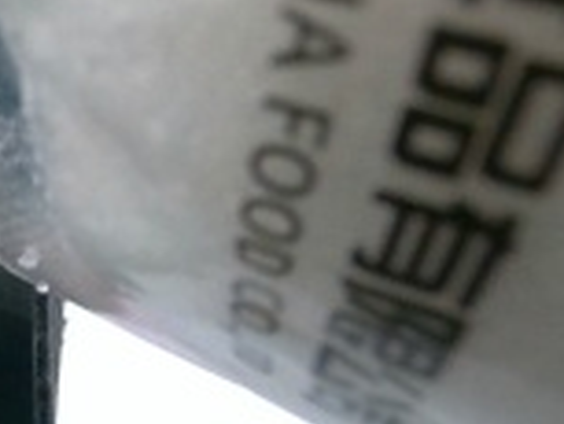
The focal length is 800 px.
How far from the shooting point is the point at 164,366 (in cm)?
29.1

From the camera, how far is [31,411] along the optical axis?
10.1cm

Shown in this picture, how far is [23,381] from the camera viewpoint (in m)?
0.100

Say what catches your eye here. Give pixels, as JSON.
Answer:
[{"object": "printed bag", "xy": [359, 71]}]

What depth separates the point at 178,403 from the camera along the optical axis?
0.912 ft

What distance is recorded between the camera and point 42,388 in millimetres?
103
